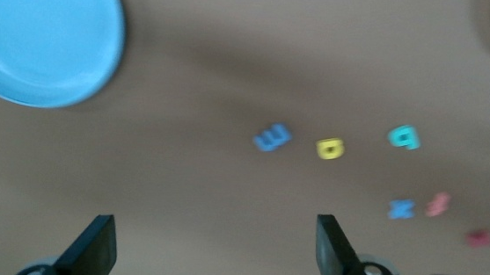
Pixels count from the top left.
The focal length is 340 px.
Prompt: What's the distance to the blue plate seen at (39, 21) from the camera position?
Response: approx. 37.3cm

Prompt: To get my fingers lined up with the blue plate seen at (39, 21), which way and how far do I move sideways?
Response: 21.0cm to the left

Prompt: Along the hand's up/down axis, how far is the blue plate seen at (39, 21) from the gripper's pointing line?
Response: 12.3cm up

